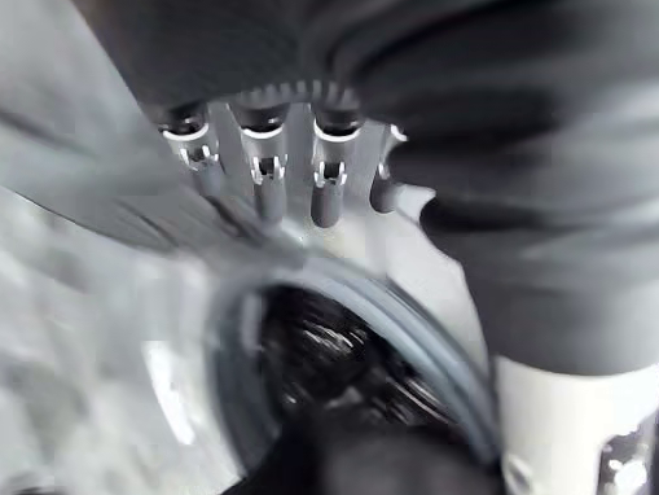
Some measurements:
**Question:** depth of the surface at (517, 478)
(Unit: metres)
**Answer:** 0.099

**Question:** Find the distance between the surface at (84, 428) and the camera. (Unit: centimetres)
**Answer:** 55.9

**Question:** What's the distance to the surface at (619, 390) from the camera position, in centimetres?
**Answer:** 7.9

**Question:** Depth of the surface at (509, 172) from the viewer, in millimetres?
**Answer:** 64

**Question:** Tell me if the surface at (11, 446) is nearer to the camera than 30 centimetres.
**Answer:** nope

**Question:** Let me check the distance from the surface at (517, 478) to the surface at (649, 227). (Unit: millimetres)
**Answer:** 71

